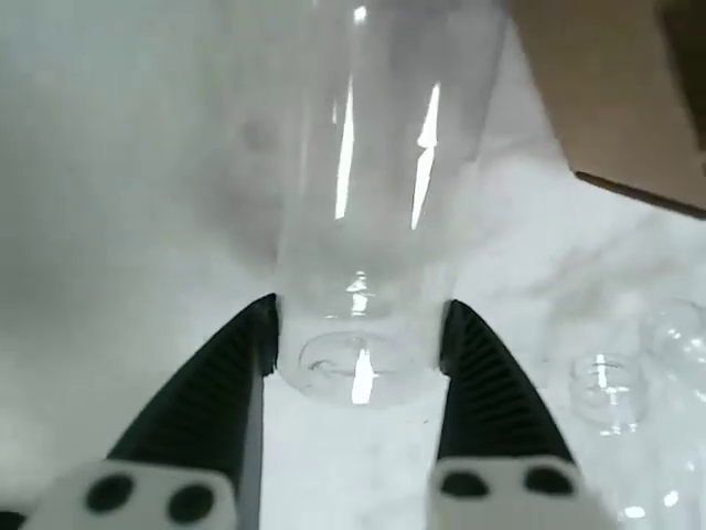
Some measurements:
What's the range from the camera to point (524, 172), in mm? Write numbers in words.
one hundred forty-three millimetres
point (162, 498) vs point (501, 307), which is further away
point (501, 307)
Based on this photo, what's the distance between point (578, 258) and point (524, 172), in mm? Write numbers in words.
thirty-three millimetres
